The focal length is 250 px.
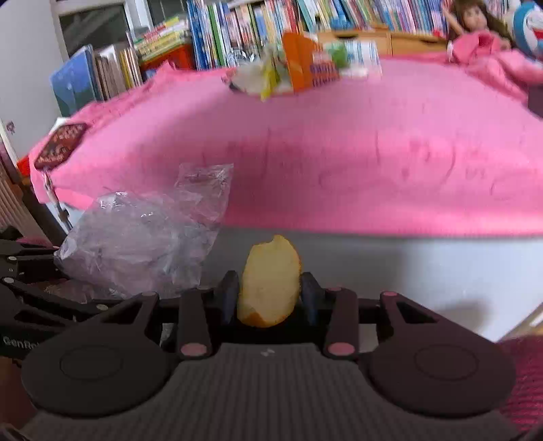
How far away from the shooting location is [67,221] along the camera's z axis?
37.6cm

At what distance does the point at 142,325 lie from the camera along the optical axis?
2.43 inches

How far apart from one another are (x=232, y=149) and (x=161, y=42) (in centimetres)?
79.2

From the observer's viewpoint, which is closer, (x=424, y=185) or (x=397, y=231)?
(x=424, y=185)

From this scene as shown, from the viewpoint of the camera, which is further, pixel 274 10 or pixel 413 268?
pixel 274 10

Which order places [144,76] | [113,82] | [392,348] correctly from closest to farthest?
[392,348] < [113,82] < [144,76]

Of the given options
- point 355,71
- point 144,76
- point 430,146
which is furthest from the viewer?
point 144,76

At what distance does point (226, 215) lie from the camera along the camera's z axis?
0.783 ft

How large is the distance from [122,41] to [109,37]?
70 mm

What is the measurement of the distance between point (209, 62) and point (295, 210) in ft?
2.43

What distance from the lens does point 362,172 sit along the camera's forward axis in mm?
168

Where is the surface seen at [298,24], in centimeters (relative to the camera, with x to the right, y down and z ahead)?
(8.8, -55.5, 57.6)

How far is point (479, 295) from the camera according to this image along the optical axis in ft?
0.85

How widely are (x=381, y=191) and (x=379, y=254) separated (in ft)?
0.44

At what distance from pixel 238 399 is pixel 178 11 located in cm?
134.5

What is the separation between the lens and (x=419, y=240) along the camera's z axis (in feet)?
0.81

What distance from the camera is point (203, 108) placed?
1.080ft

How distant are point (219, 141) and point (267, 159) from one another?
47 millimetres

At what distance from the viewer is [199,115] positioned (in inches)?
11.81

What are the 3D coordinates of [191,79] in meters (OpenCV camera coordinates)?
(-0.243, -0.430, 0.689)

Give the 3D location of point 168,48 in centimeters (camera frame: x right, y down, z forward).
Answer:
(-33.6, -56.3, 66.6)

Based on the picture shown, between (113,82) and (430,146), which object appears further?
(113,82)

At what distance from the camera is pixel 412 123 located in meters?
0.17
